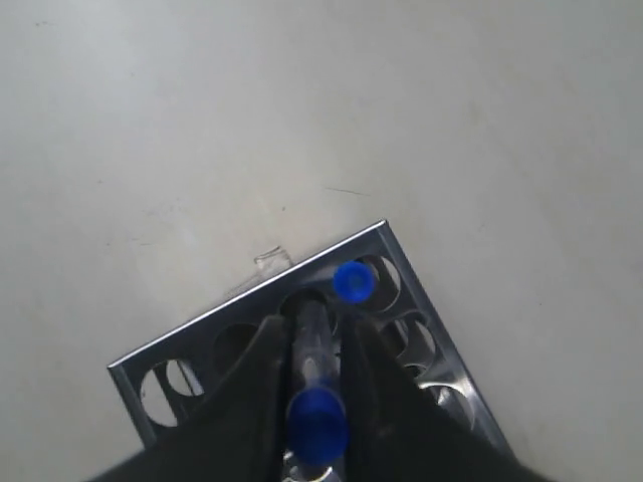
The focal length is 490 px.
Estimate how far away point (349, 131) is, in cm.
27.5
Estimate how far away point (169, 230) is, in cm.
26.0
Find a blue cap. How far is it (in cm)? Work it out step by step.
Location: (354, 280)
Endpoints: (339, 267), (369, 297)
Apparent size = √((369 − 339)² + (297 − 267)²) = 42 px
True size ≈ 1.2 cm
Depth = focal length × true size ÷ apparent size = 490 × 1.2 ÷ 42 = 14.0 cm
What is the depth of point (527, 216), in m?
0.28
